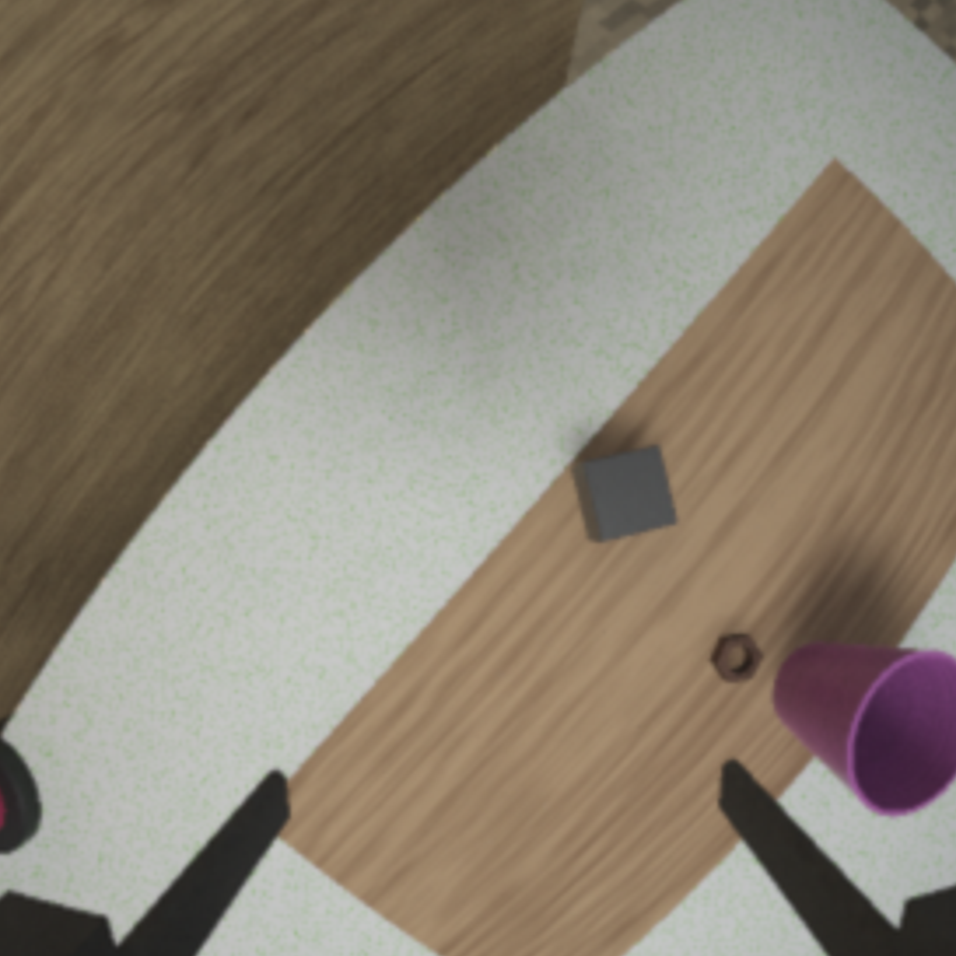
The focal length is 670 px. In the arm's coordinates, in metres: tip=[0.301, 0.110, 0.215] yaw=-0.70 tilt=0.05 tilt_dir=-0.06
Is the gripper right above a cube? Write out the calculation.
Cube: at (625, 495)
Spot straight below the gripper: (482, 615)
Gap right in the picture: about 0.071 m
Gap up in the picture: about 0.063 m
Picture right, in the arm's axes = (cos(yaw), sin(yaw)) = (cos(-0.70), sin(-0.70)) = (0.765, -0.644)
Picture up, in the arm's axes = (-sin(yaw), cos(yaw)) = (0.644, 0.765)
Move = gap right * picture right + gap up * picture up = 0.071 * (0.765, -0.644) + 0.063 * (0.644, 0.765) = (0.095, 0.002) m
Goal = tip + move = (0.301, 0.110) + (0.095, 0.002) = (0.396, 0.112) m
Distance to move = sqrt(0.095^2 + 0.002^2) = 0.095 m
Lined up (within 0.02 m)? 0.095 >= 0.02, so no
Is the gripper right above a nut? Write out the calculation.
Nut: at (747, 663)
Spot straight below the gripper: (482, 615)
Gap right in the picture: about 0.153 m
Gap up in the picture: about -0.034 m
Picture right, in the arm's axes = (cos(yaw), sin(yaw)) = (cos(-0.70), sin(-0.70)) = (0.765, -0.644)
Picture up, in the arm's axes = (-sin(yaw), cos(yaw)) = (0.644, 0.765)
Move = gap right * picture right + gap up * picture up = 0.153 * (0.765, -0.644) + (-0.034) * (0.644, 0.765) = (0.095, -0.125) m
Goal = tip + move = (0.301, 0.110) + (0.095, -0.125) = (0.396, -0.015) m
Distance to move = sqrt(0.095^2 + (-0.125)^2) = 0.157 m
Lined up (within 0.02 m)? 0.157 >= 0.02, so no
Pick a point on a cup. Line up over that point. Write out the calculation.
Cup: at (894, 726)
Spot straight below the gripper: (482, 615)
Gap right in the picture: about 0.232 m
Gap up in the picture: about -0.070 m
Picture right, in the arm's axes = (cos(yaw), sin(yaw)) = (cos(-0.70), sin(-0.70)) = (0.765, -0.644)
Picture up, in the arm's axes = (-sin(yaw), cos(yaw)) = (0.644, 0.765)
Move = gap right * picture right + gap up * picture up = 0.232 * (0.765, -0.644) + (-0.070) * (0.644, 0.765) = (0.132, -0.203) m
Goal = tip + move = (0.301, 0.110) + (0.132, -0.203) = (0.433, -0.093) m
Distance to move = sqrt(0.132^2 + (-0.203)^2) = 0.242 m
Lined up already (within 0.02 m)? 0.242 >= 0.02, so no
